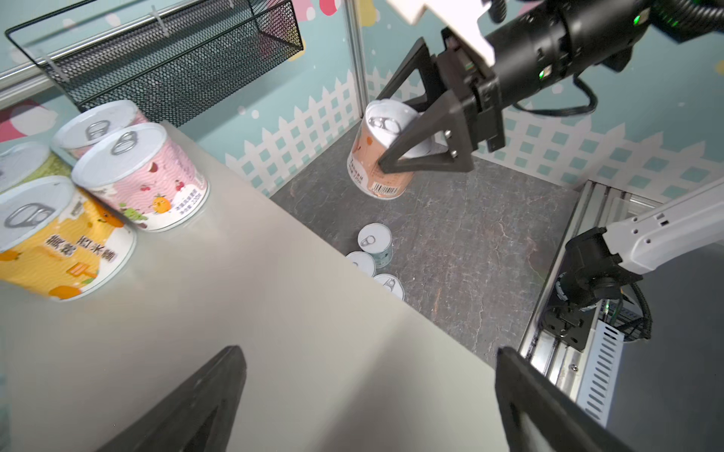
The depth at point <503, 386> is 0.09 m.
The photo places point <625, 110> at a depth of 0.51 m.
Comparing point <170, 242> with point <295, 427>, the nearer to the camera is point <295, 427>.
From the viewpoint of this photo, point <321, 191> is 0.75 m away.
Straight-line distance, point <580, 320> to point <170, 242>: 0.63 m.
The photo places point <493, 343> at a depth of 0.46 m.
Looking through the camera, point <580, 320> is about 0.45 m away.
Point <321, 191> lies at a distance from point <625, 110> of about 0.72 m.
